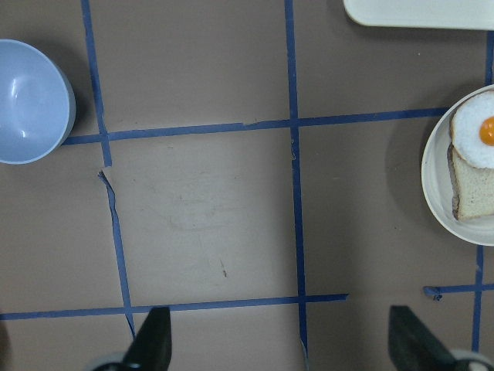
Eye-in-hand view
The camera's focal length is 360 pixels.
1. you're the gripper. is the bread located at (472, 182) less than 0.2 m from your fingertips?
No
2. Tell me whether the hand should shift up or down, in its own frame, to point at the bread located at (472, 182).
Up
